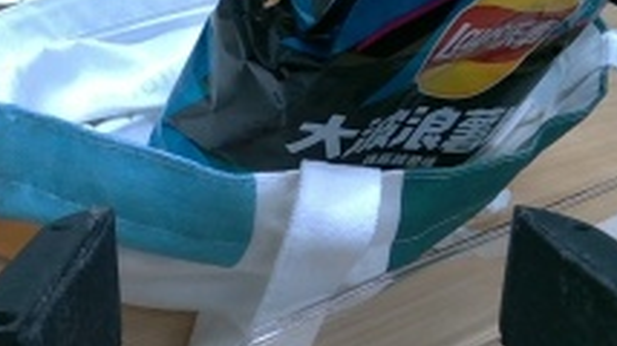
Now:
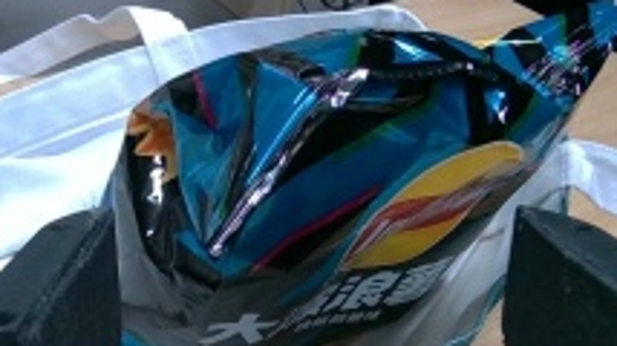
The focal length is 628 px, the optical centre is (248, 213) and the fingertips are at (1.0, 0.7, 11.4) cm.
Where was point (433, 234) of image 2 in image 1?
[493, 74]
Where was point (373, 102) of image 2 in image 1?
out of view
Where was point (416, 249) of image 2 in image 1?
[477, 87]
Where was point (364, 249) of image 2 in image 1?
[441, 61]
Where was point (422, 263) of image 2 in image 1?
[479, 107]
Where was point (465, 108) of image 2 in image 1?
out of view
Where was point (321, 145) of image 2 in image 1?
out of view
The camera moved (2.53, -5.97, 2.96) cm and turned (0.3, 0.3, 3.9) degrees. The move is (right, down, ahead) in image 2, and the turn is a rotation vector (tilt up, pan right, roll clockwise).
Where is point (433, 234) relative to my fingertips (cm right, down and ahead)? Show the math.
Match in image 1: (493, 74)
Lens distortion: small
Without the rotation = (493, 74) rotated by (-0.3, -0.3, -3.9) degrees = (479, 62)
Disparity in y = 62 - 234 = -172 px
Pixels from centre = 62 - 213 = -151 px
Depth = (focal length * move down - pixels from centre * move ahead) / disparity = (628 * (-5.97) - (-151) * 2.96) / (-172) = (-3749.16 - (-446.96)) / (-172) = -3302.2 / (-172) = 19.2 cm
Right of the camera = (x - centre x) * depth / focal length = (433 - 248) * 19.2 / 628 = 5.7 cm
Down from the camera = (y - centre y) * depth / focal length = (234 - 213) * 19.2 / 628 = 0.6 cm
Offset = (right, down, depth) - fingertips = (5.7, 0.6, 19.2) - (1.0, 0.7, 11.4) = (4.7, -0.1, 7.8) cm
Would closing now pinch that exact spot? no
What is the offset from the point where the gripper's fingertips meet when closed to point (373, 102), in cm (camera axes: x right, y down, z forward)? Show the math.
Match in image 1: out of view, so can't triangulate
Estimated depth: about 14.7 cm
Right of the camera = (x - centre x) * depth / focal length = (373 - 248) * 14.7 / 628 = 2.9 cm
Down from the camera = (y - centre y) * depth / focal length = (102 - 213) * 14.7 / 628 = -2.6 cm
Offset = (right, down, depth) - fingertips = (2.9, -2.6, 14.7) - (1.0, 0.7, 11.4) = (1.9, -3.3, 3.3) cm
Would closing now pinch that exact spot? no
